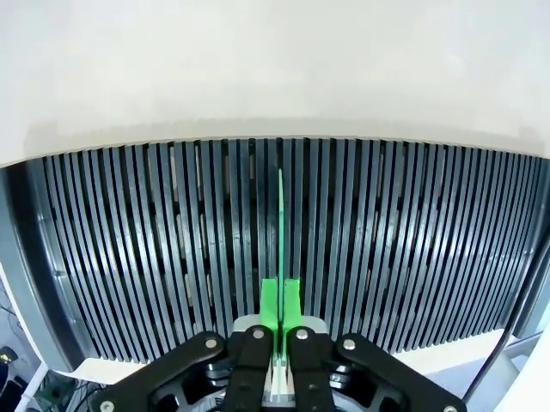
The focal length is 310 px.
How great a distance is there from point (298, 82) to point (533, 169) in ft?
0.669

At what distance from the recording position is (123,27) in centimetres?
16.2

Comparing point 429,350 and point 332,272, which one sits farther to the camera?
point 429,350

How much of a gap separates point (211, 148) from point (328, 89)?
0.084 metres

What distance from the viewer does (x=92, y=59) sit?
0.167 m

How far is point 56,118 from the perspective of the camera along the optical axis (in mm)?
178

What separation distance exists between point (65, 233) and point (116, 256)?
4.3cm

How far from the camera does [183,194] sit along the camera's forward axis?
18.0cm

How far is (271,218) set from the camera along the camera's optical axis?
0.187 meters

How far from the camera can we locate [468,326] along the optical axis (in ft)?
0.770

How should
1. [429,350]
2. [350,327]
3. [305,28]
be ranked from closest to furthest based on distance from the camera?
[305,28] < [350,327] < [429,350]

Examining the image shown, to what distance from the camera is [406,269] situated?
0.678ft

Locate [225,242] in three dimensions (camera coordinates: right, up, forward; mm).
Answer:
(-31, -18, 192)

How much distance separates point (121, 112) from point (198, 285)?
0.130 m

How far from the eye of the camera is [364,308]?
219mm

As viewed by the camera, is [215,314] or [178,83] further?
[215,314]

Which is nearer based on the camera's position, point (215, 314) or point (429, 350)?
point (215, 314)

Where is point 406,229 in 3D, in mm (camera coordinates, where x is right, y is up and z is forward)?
(91, -11, 199)

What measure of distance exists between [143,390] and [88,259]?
0.492 ft

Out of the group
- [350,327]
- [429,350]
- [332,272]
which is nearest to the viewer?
[332,272]

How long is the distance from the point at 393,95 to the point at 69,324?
30.4 centimetres

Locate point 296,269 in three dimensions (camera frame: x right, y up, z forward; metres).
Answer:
(0.015, -0.037, 0.200)

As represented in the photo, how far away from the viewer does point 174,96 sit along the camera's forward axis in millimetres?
181
